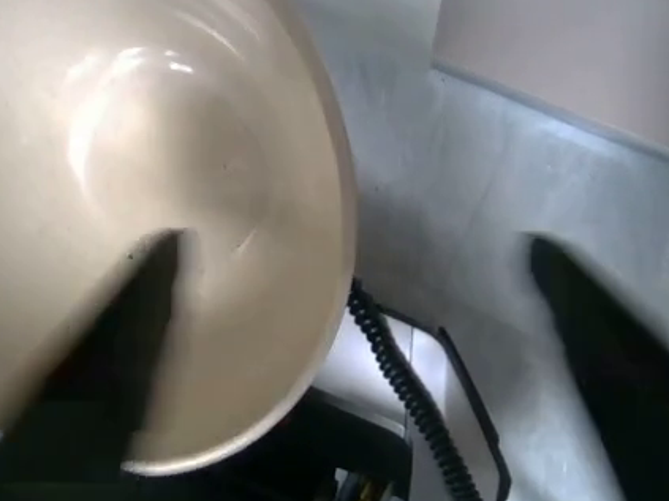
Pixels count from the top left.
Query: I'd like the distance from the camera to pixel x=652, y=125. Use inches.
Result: Maybe 22.9 inches.
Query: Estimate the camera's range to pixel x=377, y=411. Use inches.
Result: 19.8 inches.
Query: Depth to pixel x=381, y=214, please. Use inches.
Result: Close to 29.1 inches.
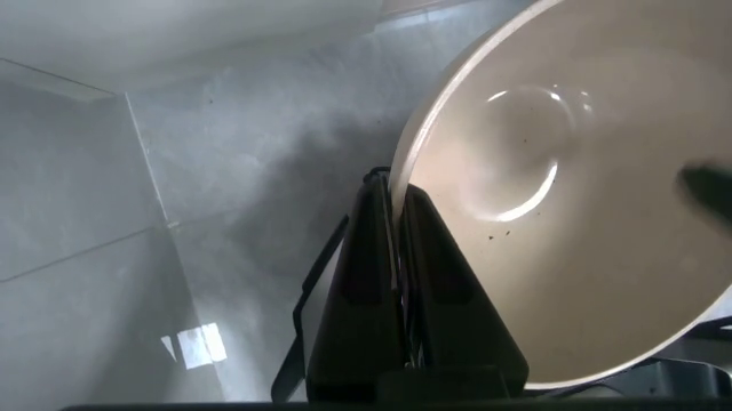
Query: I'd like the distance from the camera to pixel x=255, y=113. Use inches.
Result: Maybe 27.2 inches.
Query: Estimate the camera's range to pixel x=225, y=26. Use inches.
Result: 15.5 inches.
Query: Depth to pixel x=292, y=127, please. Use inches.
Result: Close to 27.7 inches.
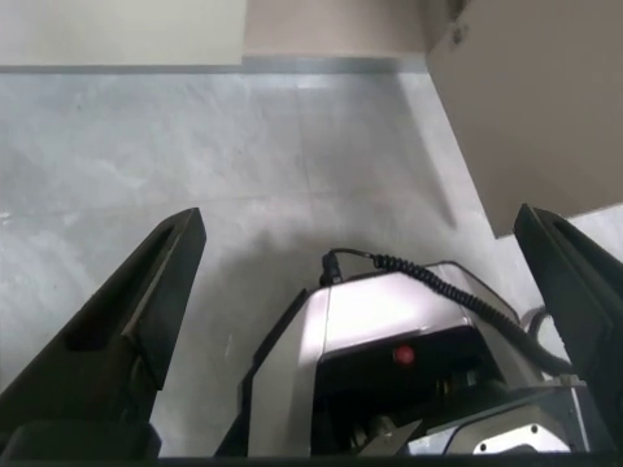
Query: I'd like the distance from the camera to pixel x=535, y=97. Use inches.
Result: Maybe 26.2 inches.
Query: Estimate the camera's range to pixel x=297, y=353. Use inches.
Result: 22.9 inches.
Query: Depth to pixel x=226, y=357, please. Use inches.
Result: Close to 32.3 inches.
